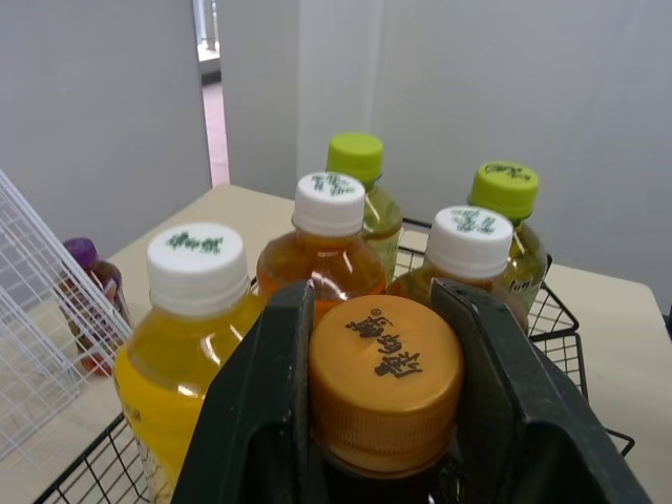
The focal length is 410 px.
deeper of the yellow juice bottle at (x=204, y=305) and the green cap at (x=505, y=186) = green cap
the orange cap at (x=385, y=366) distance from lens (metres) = 0.074
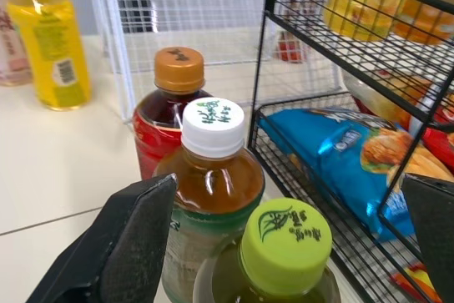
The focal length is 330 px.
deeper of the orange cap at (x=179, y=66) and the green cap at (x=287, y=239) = orange cap
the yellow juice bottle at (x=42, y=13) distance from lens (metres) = 0.324
